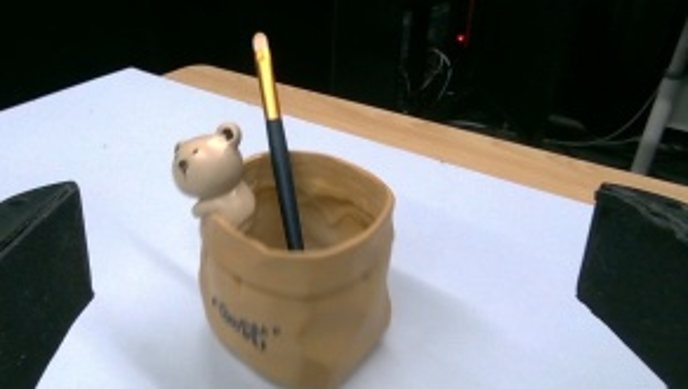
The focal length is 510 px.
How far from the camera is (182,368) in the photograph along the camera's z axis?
22.2cm

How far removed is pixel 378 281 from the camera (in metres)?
0.202

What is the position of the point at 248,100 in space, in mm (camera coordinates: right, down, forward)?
(-99, -98, 521)

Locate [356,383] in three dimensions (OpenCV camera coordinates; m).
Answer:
(0.005, 0.079, 0.219)

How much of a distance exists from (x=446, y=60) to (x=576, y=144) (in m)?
0.535

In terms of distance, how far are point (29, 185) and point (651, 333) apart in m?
0.391

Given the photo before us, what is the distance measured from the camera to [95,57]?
1.157 meters

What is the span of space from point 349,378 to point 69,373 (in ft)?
0.410

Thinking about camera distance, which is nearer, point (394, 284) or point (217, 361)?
point (217, 361)

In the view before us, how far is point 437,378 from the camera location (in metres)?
0.222

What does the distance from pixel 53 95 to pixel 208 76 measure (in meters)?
0.176

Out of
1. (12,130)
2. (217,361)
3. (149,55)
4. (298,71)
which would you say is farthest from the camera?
(298,71)

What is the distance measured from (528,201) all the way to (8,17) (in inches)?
42.15

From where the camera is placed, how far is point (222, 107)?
1.576ft

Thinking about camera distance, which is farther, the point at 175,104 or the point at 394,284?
the point at 175,104

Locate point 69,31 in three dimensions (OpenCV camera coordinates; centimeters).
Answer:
(-61.9, -36.7, 108.1)

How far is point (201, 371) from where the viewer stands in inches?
8.72

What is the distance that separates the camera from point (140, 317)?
249 mm

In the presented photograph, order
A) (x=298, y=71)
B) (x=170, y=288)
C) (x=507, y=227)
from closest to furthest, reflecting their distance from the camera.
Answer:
(x=170, y=288)
(x=507, y=227)
(x=298, y=71)

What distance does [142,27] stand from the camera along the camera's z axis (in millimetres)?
1245

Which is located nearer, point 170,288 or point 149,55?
point 170,288

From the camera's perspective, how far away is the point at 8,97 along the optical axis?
3.283 feet

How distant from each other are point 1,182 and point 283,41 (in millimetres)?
1204
